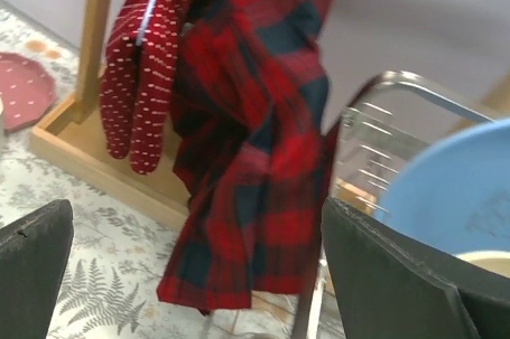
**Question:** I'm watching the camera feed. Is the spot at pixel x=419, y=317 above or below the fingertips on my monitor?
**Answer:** below

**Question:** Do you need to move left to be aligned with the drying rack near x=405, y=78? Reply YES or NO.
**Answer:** NO

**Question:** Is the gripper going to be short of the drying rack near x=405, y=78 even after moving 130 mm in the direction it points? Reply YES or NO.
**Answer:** YES

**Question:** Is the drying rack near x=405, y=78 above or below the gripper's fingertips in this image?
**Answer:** above

